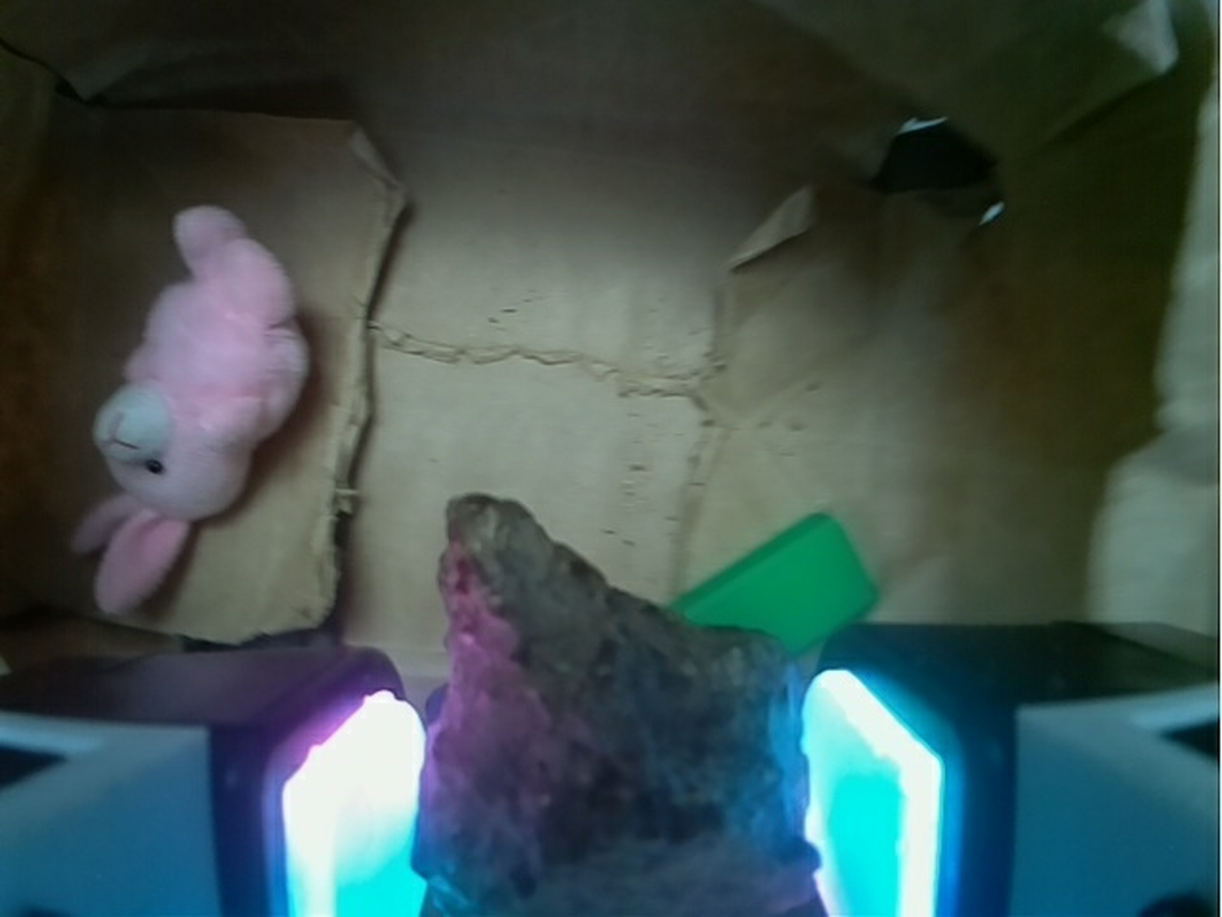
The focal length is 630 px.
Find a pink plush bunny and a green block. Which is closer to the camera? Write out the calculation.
Pink plush bunny: pixel (218, 367), depth ≈ 16.6 cm
Green block: pixel (799, 587), depth ≈ 19.8 cm
Depths: 16.6 < 19.8
Closer: pink plush bunny
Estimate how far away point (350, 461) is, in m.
0.198
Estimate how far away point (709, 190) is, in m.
0.198
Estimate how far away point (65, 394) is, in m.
0.189
